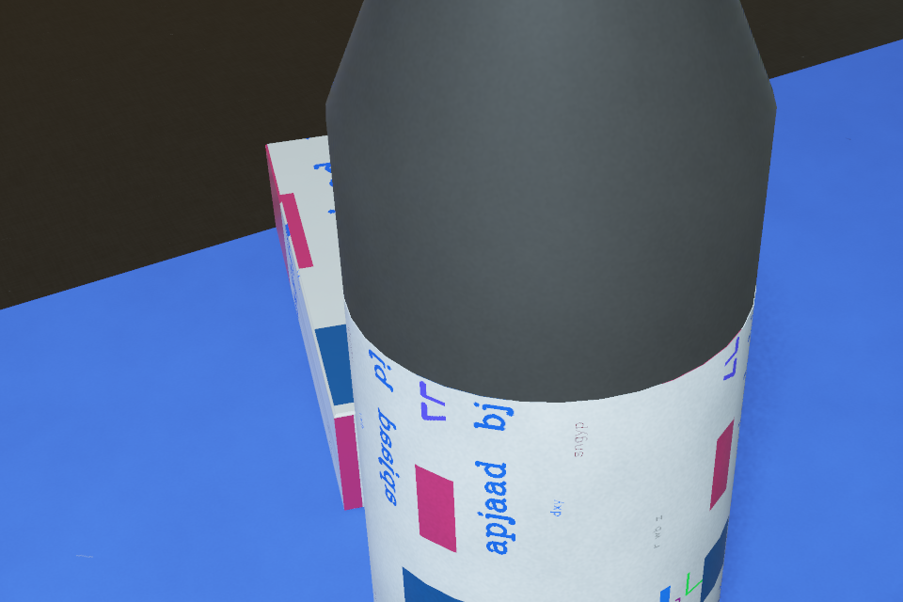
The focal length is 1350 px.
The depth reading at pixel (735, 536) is 39.9 centimetres.
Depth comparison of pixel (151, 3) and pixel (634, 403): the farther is pixel (151, 3).
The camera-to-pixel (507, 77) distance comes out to 19.6 centimetres.
